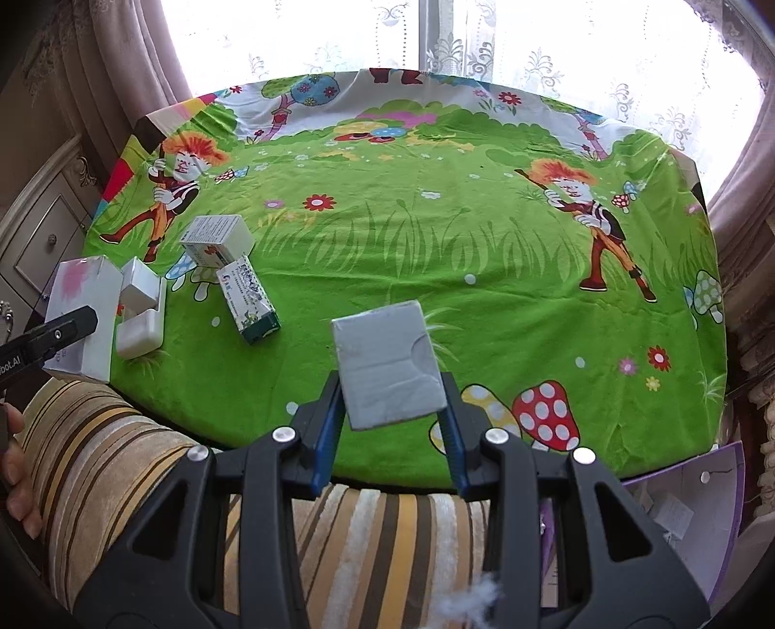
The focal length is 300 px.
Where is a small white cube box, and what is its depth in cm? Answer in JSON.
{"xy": [388, 370], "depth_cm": 9.8}
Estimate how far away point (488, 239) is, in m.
0.282
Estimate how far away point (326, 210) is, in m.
0.313
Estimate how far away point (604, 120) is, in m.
0.406
